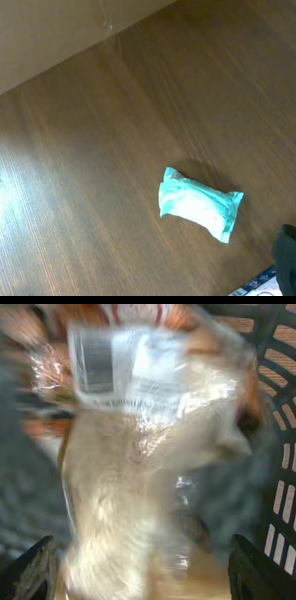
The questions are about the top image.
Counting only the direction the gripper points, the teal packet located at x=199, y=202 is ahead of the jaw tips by 241 mm.
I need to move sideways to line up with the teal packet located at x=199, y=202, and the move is 82 mm right.
